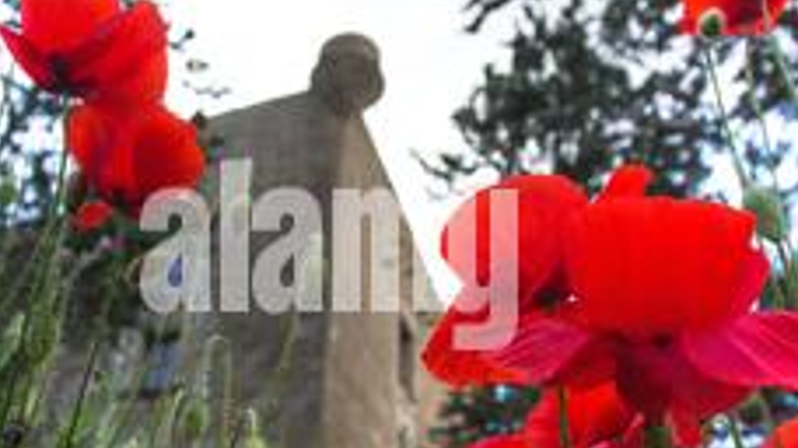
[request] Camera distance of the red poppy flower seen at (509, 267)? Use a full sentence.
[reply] The red poppy flower seen at (509, 267) appears at a camera distance of 0.309 metres.
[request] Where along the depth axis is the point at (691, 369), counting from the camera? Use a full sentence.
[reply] The depth of the point at (691, 369) is 0.292 metres.
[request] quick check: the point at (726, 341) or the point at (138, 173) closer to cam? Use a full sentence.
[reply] From the camera's viewpoint, the closer of the point at (726, 341) and the point at (138, 173) is the point at (726, 341).
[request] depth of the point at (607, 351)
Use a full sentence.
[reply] Seen from the camera, the point at (607, 351) lies at a depth of 0.294 metres.
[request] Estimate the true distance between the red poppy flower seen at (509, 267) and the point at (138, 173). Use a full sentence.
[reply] A straight line from the red poppy flower seen at (509, 267) to the point at (138, 173) would be 0.141 metres long.
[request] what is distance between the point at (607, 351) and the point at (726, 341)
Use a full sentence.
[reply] From the point at (607, 351) to the point at (726, 341) it is 0.025 metres.
